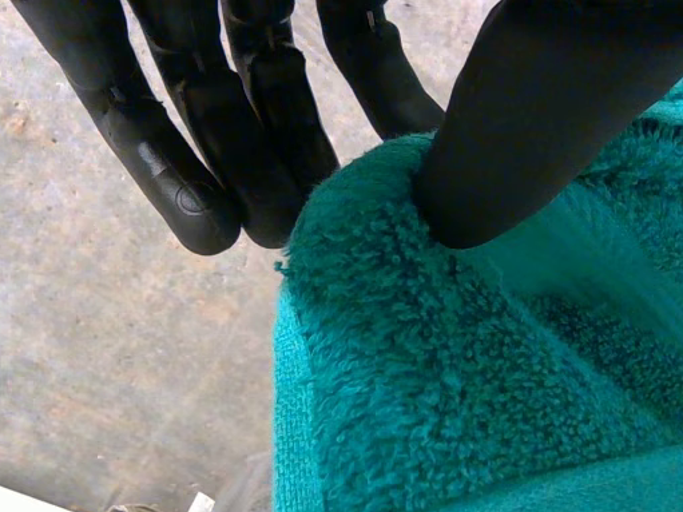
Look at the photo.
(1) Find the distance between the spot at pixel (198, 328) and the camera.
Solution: The camera is 57.4cm from the spot at pixel (198, 328).
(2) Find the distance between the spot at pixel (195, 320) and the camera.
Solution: The camera is 57.1cm from the spot at pixel (195, 320).
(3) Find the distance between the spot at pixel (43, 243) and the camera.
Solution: The camera is 50.6cm from the spot at pixel (43, 243).
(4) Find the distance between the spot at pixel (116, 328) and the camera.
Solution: The camera is 54.4cm from the spot at pixel (116, 328).
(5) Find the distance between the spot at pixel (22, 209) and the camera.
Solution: The camera is 49.4cm from the spot at pixel (22, 209).
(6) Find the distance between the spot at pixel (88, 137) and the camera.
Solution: The camera is 50.4cm from the spot at pixel (88, 137).
